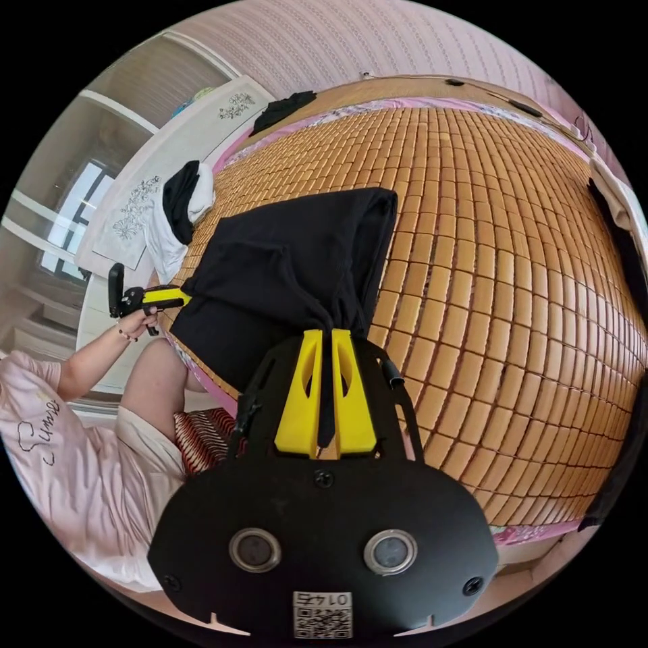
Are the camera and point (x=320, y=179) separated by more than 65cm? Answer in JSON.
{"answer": false}
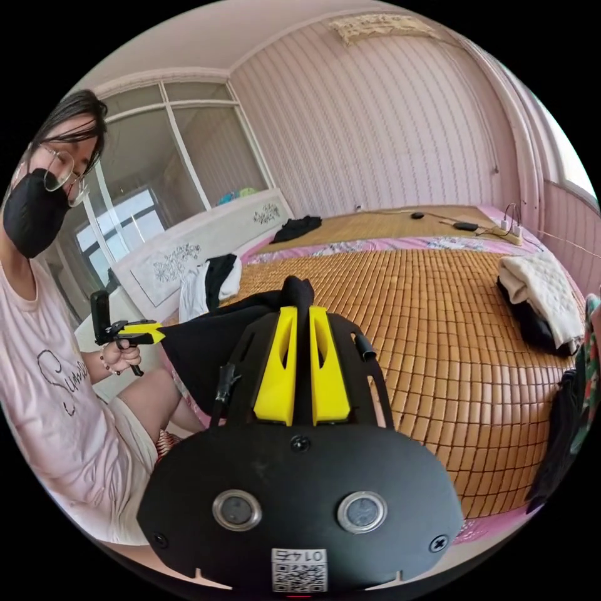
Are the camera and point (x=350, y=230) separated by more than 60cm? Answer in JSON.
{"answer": true}
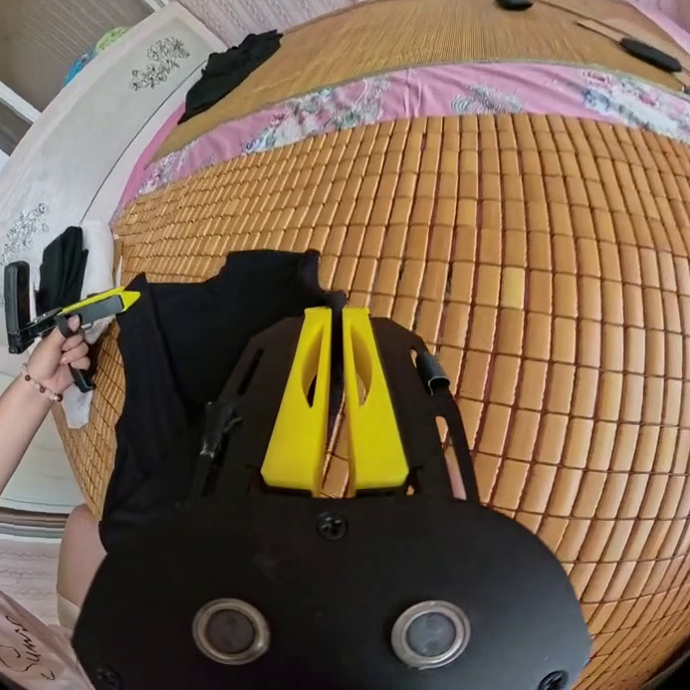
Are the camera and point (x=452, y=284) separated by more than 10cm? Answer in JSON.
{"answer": true}
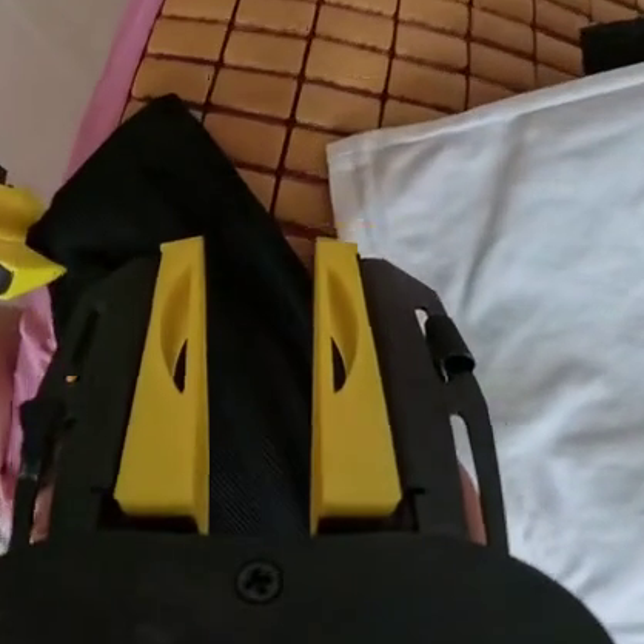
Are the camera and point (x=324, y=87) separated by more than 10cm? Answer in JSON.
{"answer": true}
